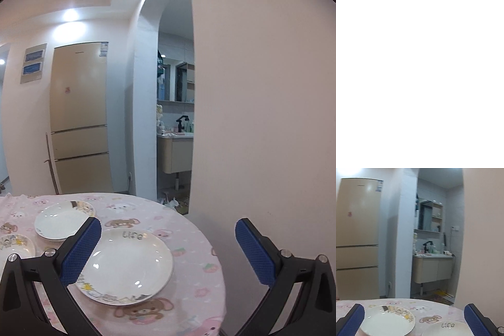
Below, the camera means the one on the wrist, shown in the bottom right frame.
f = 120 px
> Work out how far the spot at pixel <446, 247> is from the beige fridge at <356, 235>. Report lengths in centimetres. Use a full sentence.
The segment joining the spot at pixel <446, 247> and the beige fridge at <356, 235> has a length of 171.4 centimeters.
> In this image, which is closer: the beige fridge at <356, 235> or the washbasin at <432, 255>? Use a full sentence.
Weighing the beige fridge at <356, 235> against the washbasin at <432, 255> for camera distance, the nearer is the beige fridge.
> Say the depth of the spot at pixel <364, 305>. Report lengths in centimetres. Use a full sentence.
The range from the camera to the spot at pixel <364, 305> is 45.4 centimeters.
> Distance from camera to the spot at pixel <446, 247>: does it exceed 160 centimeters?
Yes
